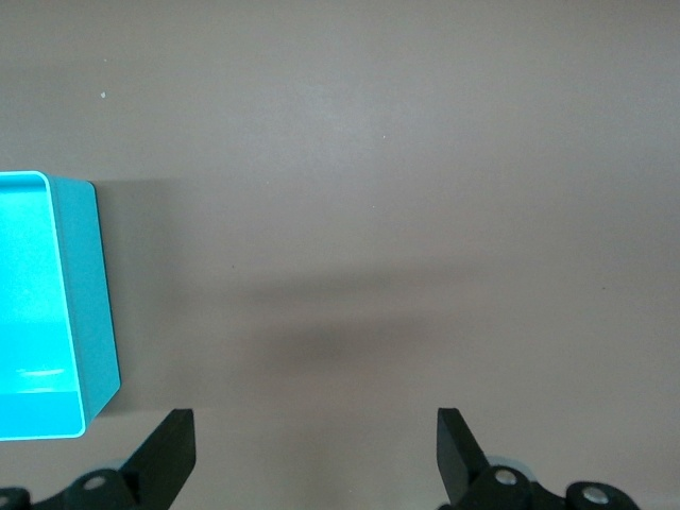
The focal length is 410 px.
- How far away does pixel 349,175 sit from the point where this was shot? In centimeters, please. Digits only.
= 54.8
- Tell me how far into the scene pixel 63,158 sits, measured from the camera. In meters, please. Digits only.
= 0.541
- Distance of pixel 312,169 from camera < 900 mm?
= yes
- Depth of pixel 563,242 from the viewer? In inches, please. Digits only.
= 22.3
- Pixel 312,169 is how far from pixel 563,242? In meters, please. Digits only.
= 0.358
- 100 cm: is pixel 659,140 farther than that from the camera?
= no
